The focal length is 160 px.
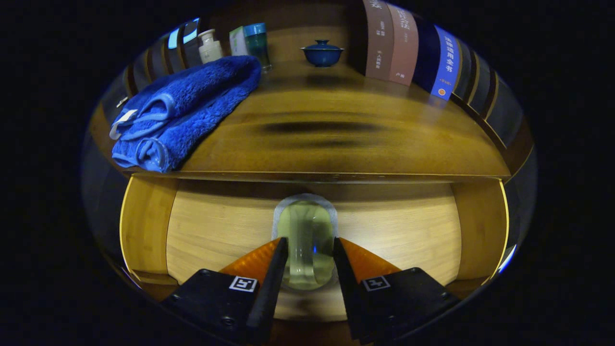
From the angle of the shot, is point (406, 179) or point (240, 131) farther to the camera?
point (240, 131)

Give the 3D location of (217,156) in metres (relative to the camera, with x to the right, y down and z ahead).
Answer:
(-0.060, -0.017, 0.088)

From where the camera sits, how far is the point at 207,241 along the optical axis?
0.122 meters

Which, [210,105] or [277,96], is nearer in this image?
[210,105]

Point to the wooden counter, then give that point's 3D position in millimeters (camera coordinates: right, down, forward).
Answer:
(336, 144), at (14, -23, 87)

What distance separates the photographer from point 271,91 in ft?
0.450

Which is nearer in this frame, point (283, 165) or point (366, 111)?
point (283, 165)

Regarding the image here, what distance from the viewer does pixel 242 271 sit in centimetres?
7.2

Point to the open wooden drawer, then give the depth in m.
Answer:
[394,230], 0.123 m

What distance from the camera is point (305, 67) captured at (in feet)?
0.620

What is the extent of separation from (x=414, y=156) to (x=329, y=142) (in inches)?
2.10

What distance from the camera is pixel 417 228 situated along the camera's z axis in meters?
0.121

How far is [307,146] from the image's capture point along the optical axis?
0.088m

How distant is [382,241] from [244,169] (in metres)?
0.127

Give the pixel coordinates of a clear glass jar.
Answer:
(306, 230)

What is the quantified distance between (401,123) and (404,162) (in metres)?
0.046

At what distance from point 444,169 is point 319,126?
9.0 cm

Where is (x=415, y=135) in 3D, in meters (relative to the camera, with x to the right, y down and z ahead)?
(0.075, -0.036, 0.091)

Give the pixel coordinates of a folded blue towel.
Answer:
[182, 110]

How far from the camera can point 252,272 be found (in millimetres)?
73

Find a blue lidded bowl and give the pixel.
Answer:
(322, 53)

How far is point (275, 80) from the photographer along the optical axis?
0.159 meters
